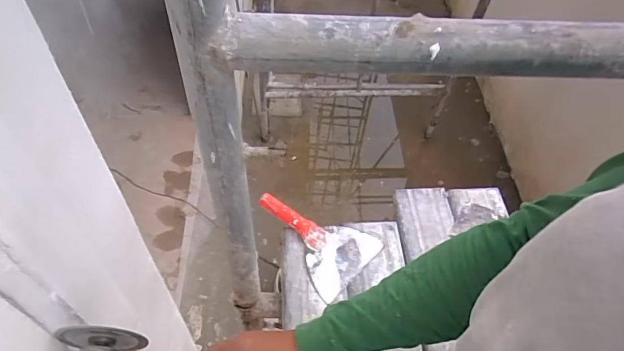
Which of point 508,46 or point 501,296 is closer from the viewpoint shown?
point 501,296

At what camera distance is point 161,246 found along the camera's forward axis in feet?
8.320

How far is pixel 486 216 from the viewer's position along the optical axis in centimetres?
79.0

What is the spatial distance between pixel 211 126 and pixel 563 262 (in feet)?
0.911

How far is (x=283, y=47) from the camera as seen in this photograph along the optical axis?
0.315m

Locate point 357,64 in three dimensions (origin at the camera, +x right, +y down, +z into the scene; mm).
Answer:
(34, -83, 325)

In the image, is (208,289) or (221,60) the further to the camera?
(208,289)

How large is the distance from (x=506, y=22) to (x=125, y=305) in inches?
28.28

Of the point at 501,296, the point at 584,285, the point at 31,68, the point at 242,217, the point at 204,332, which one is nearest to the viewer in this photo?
the point at 584,285

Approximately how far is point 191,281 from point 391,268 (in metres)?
1.947

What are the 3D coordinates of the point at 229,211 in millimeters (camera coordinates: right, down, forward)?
(-90, 39, 472)

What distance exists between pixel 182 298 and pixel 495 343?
7.708ft

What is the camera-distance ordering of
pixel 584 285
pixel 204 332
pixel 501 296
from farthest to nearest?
pixel 204 332 > pixel 501 296 > pixel 584 285

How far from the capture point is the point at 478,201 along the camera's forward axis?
2.660 ft

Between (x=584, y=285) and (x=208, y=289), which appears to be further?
(x=208, y=289)

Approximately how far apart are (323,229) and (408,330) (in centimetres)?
32.1

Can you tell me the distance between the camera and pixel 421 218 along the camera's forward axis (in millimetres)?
786

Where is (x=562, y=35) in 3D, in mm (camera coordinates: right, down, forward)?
(187, -104, 323)

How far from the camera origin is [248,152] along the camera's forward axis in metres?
0.429

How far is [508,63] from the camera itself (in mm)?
328

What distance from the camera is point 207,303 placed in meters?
2.459

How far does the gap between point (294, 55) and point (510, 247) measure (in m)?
0.258

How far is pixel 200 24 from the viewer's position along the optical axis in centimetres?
29.7
